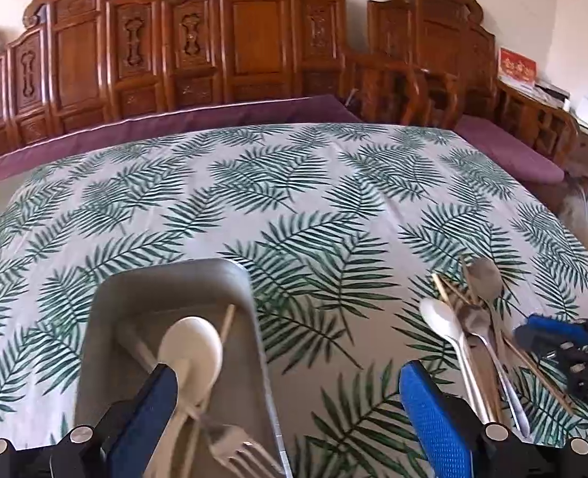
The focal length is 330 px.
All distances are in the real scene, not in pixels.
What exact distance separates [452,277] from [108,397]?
1.103ft

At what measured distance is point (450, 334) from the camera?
0.243 m

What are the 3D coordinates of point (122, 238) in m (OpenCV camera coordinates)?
(-0.198, -0.005, 0.344)

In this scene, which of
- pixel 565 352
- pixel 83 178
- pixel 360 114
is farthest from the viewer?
pixel 360 114

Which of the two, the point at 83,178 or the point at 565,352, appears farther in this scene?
the point at 83,178

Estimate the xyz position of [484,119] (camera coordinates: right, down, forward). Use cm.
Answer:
(87.8, -58.2, 127.5)

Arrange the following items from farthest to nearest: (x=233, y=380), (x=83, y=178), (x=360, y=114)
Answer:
(x=360, y=114) > (x=83, y=178) > (x=233, y=380)

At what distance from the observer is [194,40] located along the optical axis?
1018 mm

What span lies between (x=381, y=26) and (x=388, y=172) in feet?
3.378

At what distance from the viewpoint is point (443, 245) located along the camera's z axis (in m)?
0.357

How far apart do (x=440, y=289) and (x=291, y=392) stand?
0.178m

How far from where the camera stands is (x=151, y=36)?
97.0cm

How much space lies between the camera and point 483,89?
4.232 feet

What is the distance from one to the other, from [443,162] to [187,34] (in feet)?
3.317

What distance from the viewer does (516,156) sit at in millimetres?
928

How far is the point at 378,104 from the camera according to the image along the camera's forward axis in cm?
93.6

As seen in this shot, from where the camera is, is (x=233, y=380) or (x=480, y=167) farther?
(x=480, y=167)

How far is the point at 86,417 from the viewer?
14.5cm

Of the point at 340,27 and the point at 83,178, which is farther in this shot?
the point at 340,27

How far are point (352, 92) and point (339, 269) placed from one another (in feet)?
3.256

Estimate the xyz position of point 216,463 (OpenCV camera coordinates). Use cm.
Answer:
(-5.0, 14.3, 17.1)

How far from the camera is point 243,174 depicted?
0.461 m

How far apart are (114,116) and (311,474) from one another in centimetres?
129.5
